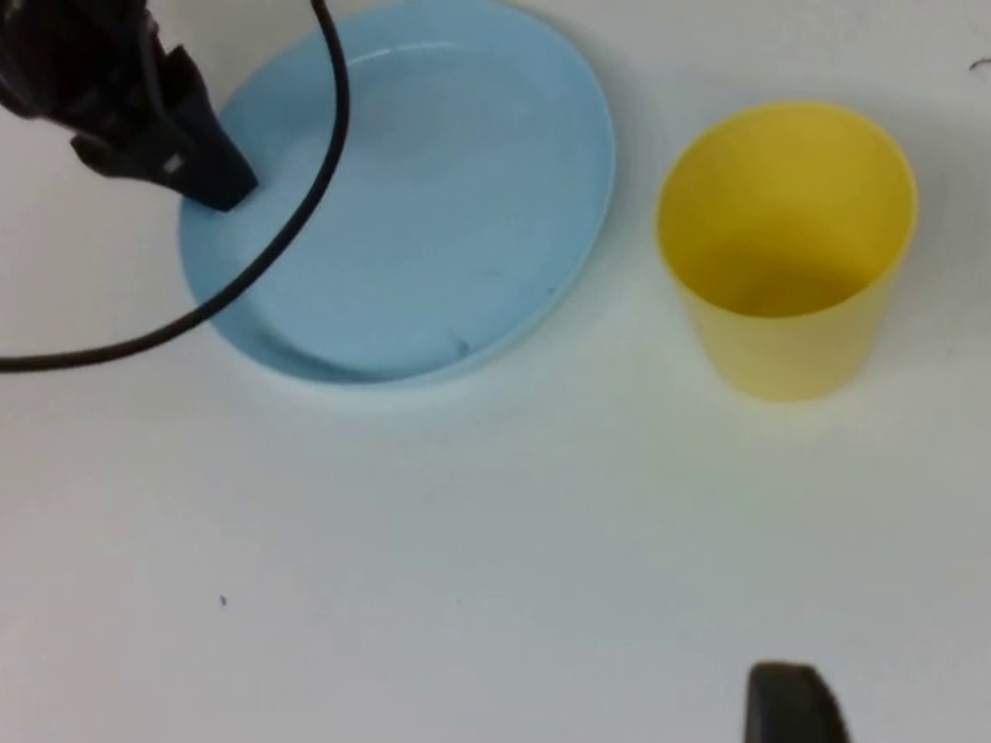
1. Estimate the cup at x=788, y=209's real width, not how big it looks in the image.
75mm.
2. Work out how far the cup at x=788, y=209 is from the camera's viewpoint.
376mm.
